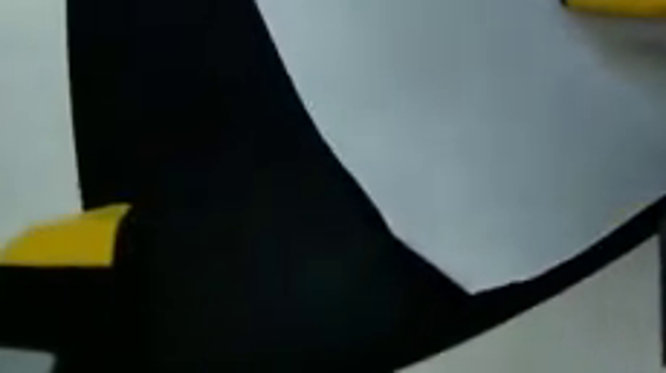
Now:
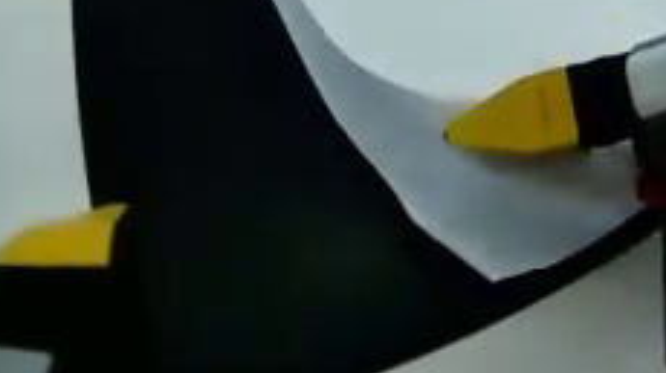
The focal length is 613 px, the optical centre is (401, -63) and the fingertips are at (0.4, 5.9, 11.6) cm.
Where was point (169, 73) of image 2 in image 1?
[161, 92]
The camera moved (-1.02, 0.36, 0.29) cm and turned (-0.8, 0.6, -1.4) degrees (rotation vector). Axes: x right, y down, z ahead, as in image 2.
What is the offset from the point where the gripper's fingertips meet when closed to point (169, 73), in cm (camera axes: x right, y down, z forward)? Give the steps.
Same point in image 1: (161, 92)
Lens distortion: too large to triangulate
Depth ≈ 27.1 cm
Right of the camera ≈ -11.0 cm
Down from the camera ≈ 6.5 cm
From the fingertips = (right, down, depth) − fingertips = (-11.0, 6.5, 27.1) − (0.4, 5.9, 11.6) = (-11.4, 0.6, 15.5) cm
Would closing now pinch that exact spot? no
